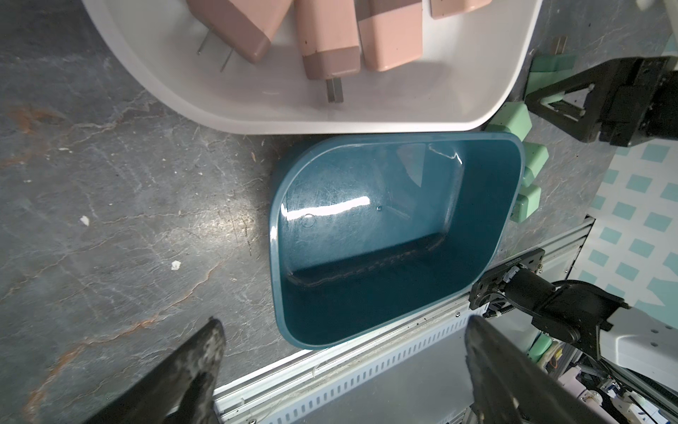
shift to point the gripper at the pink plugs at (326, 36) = 0.9 cm left and 10.8 cm up
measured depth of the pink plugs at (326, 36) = 13.9 cm
